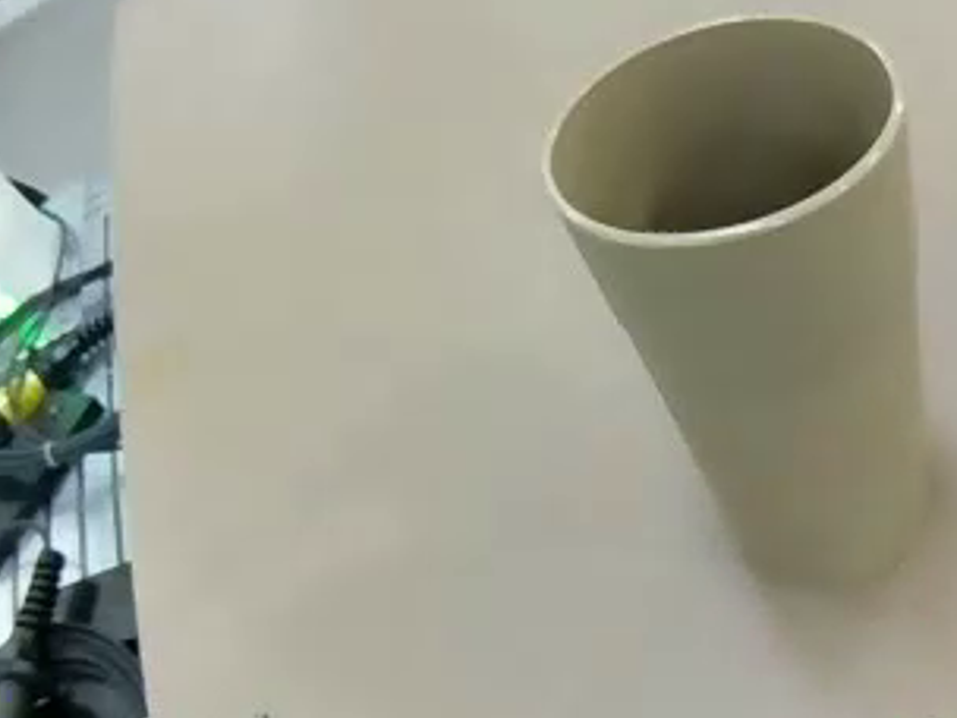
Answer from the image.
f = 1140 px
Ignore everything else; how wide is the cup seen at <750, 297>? About 7.2 cm
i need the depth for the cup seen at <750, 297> About 24.5 cm
